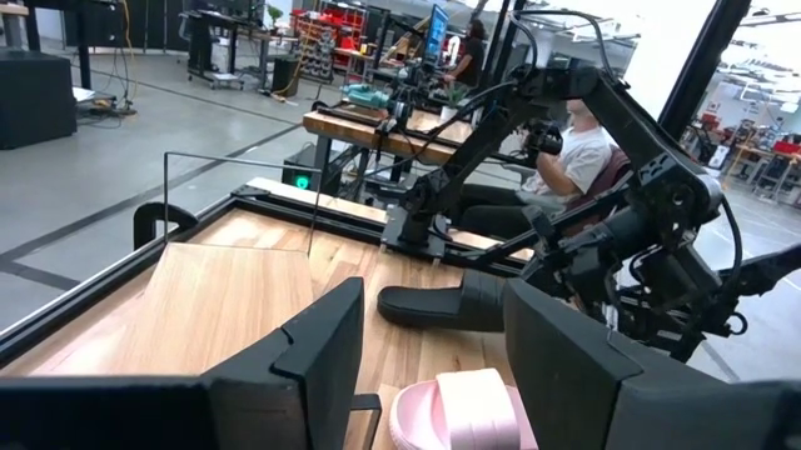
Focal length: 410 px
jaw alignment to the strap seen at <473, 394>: 6cm to the right; 26cm down
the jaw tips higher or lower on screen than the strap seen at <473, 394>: higher
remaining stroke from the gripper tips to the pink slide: 23cm
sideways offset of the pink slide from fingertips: 4cm to the right
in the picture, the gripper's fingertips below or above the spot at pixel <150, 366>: above
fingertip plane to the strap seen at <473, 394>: 25cm
